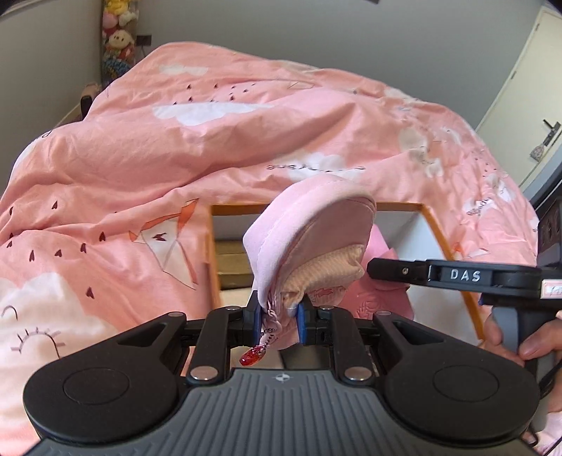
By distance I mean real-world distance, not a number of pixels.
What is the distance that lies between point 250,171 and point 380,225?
0.22 metres

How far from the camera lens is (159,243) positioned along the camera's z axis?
30.6cm

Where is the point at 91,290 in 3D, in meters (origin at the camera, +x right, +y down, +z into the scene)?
(-0.200, 0.058, 0.218)

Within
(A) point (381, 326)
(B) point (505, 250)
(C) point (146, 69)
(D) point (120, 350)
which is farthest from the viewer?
(C) point (146, 69)

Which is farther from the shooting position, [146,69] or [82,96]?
[82,96]

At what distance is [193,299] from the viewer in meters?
0.28

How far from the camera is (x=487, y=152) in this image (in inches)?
38.85

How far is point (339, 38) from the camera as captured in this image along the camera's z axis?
1.43m

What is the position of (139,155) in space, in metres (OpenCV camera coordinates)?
(-0.204, -0.114, 0.324)

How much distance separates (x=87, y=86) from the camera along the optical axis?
1.07m

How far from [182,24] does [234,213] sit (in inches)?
72.90

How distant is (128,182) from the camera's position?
12.96 inches

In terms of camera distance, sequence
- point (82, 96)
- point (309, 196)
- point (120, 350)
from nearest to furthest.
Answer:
point (120, 350)
point (309, 196)
point (82, 96)

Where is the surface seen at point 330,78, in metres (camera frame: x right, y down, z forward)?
(0.171, -0.553, 0.796)

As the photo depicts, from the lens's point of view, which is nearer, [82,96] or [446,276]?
[446,276]

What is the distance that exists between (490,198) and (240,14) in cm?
176.0

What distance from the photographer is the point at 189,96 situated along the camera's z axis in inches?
20.66

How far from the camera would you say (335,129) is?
469mm

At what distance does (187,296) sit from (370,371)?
257 mm

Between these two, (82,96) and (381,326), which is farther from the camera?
(82,96)

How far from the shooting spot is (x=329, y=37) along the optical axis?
4.665 feet

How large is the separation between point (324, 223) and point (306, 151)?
0.38 m

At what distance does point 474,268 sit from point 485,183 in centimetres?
84.5
